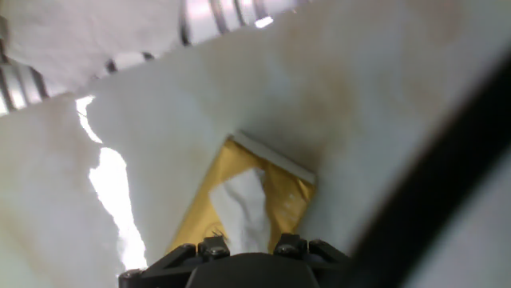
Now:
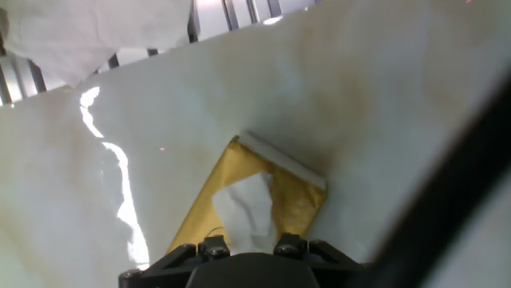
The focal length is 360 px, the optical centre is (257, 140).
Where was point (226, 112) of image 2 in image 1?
[220, 112]
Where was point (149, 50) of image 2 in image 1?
[145, 55]
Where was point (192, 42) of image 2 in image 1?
[185, 45]
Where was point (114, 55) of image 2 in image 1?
[111, 61]
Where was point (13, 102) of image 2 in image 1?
[17, 108]
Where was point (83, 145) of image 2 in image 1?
[83, 148]
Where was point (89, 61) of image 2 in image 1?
[88, 66]
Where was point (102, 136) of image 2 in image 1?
[100, 141]
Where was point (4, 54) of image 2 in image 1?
[6, 62]
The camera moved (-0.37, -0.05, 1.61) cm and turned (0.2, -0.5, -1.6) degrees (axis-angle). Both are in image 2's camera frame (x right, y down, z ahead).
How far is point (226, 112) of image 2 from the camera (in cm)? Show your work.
Match in image 1: (220, 112)
Lens distortion: small
Without the rotation = (220, 112) rotated by (-0.2, 0.5, 1.6) degrees = (224, 112)
Shift in x = 224 − 226 = -2 px, too small to triangulate
Depth by eye ≈ 33.3 cm
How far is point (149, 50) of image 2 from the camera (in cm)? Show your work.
Match in image 1: (145, 55)
Lens distortion: small
Without the rotation = (145, 55) rotated by (-0.2, 0.5, 1.6) degrees = (151, 54)
Shift in y = 54 − 50 = 4 px, too small to triangulate
Depth by eye ≈ 33.6 cm
